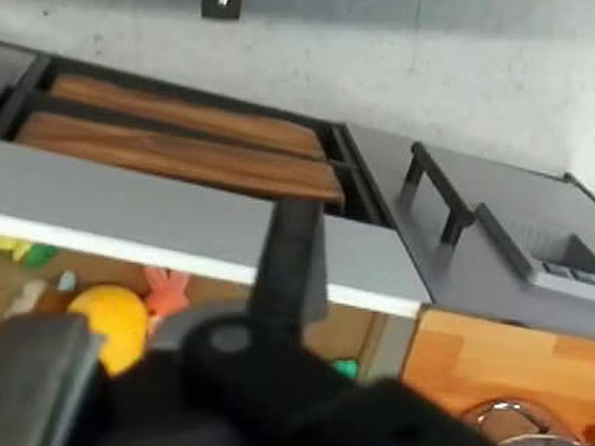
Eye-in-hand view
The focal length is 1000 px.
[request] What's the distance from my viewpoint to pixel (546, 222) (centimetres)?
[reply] about 107.5 centimetres
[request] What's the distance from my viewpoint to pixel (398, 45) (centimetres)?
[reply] about 124.6 centimetres
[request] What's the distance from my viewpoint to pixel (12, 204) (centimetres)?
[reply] about 73.3 centimetres
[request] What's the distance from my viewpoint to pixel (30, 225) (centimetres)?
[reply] about 70.6 centimetres
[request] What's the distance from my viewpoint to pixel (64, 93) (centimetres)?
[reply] about 112.0 centimetres
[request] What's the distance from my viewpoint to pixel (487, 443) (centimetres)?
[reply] about 9.0 centimetres
